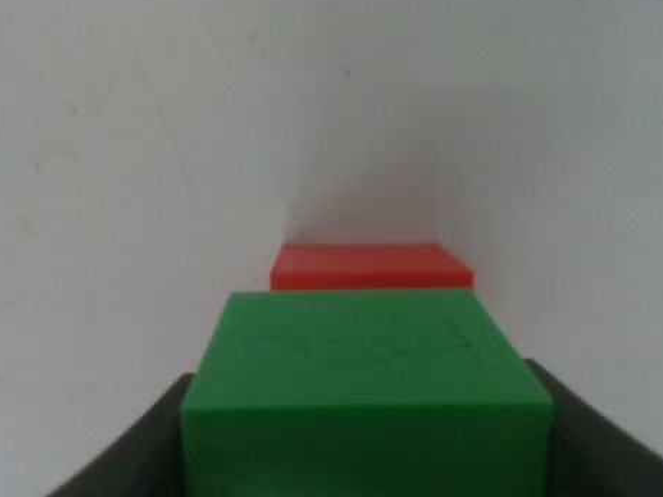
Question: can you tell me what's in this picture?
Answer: a green block is up close between dark gripper fingers, with a red block partly hidden behind it against a pale surface.

Question: please estimate depth for the surface at (577, 187)
Answer: 20.4 centimetres.

Question: What distance is the red cube near (371, 267) from the camera at?
Answer: Depth: 18.6 centimetres.

Question: Looking at this photo, is the surface at (88, 274) or the green cube near (368, 408) farther from where the picture was taken?
Answer: The more distant is the surface at (88, 274).

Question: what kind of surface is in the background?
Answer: it's a plain, pale grey or white surface with a few faint marks.

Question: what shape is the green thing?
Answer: a block, like a cube

